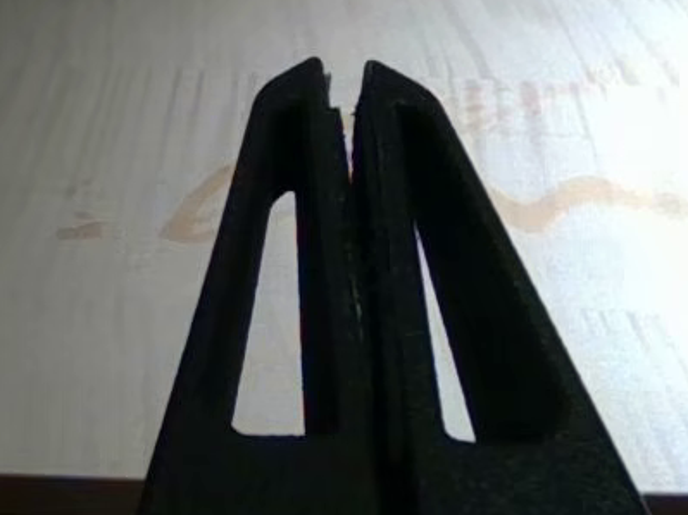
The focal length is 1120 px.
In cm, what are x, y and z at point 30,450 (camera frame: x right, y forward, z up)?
(-8.8, 31.3, -5.4)

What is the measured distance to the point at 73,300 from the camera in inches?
13.93

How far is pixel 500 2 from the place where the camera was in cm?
51.0

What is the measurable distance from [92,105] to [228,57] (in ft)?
0.209

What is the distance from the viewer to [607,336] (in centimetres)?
36.6

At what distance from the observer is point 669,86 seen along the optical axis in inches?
18.61

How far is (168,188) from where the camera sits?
1.297 feet

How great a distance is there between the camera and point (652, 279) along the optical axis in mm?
387

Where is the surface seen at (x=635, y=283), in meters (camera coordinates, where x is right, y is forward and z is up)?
(0.096, 0.386, -0.008)

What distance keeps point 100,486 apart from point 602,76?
27.7 centimetres

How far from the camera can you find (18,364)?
1.094 feet

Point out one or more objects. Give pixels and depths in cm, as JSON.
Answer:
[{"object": "thin trail", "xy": [564, 198], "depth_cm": 41.4}]

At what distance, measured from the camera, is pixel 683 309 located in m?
0.379

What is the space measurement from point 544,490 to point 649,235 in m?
0.337
